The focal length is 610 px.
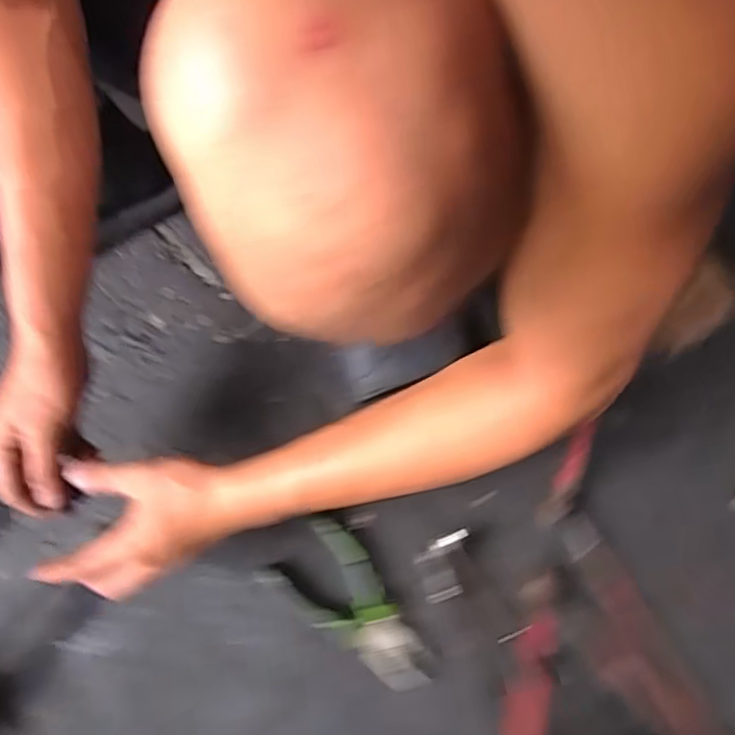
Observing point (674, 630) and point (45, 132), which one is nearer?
point (45, 132)

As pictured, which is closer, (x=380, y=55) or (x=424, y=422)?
(x=380, y=55)

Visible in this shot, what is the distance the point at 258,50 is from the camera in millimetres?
146

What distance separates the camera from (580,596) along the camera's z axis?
0.498m

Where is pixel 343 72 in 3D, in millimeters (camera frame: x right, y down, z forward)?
(-6, -70, 146)

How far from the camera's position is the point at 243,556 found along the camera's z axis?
21.58 inches

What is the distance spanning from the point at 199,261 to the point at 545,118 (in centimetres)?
52.5

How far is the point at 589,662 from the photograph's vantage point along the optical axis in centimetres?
48.7

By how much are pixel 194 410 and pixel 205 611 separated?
0.183 meters

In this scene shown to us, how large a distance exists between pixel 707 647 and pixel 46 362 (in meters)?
0.541

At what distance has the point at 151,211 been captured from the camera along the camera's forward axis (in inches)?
26.73

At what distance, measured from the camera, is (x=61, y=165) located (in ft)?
1.401

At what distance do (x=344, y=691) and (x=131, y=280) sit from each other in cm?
45.6

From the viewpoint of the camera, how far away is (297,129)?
5.89 inches

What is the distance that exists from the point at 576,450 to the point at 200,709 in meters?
0.379

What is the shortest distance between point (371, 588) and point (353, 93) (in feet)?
1.456

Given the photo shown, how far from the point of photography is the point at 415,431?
1.243ft

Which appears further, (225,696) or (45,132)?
(225,696)

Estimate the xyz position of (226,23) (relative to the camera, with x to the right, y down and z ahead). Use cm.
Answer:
(-3.4, -8.2, 14.7)

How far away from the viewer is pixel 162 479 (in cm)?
42.3

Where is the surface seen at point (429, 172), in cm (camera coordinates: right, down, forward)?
(1.6, -4.9, 15.5)

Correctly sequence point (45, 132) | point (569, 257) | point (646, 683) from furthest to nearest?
point (646, 683), point (45, 132), point (569, 257)

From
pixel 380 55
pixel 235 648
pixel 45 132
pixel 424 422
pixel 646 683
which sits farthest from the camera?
pixel 235 648
